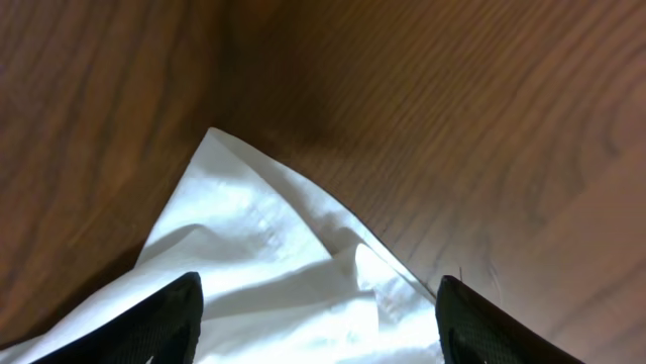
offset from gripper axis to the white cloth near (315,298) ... left: 3 mm; down: 58 mm
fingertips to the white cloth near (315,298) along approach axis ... 61 mm
